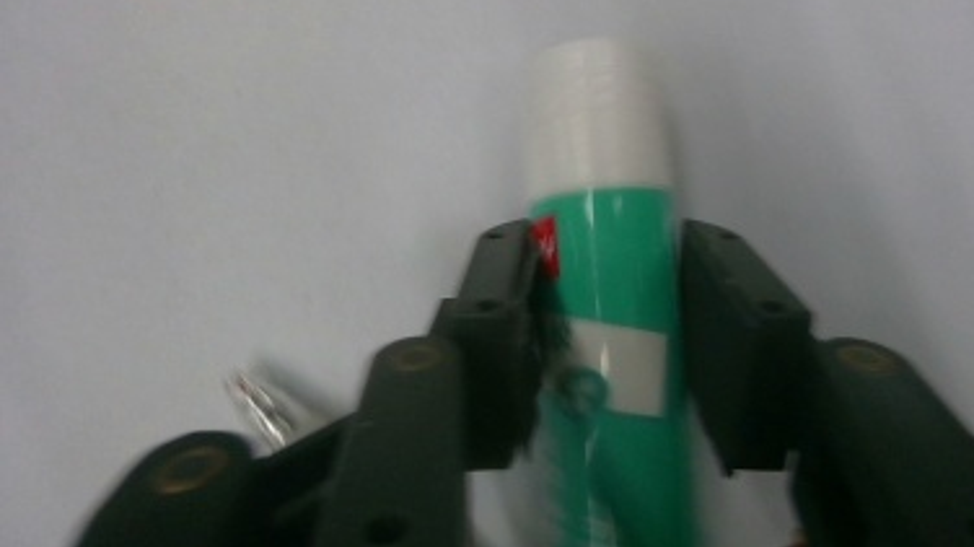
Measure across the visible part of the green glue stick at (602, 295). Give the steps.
Physical span ≈ 2.1 cm
Edges: (538, 298), (676, 292)
Apparent span = √((676 − 538)² + (298 − 292)²) = 138 px
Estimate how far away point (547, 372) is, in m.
0.083
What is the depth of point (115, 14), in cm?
11.6
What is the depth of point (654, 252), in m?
0.082
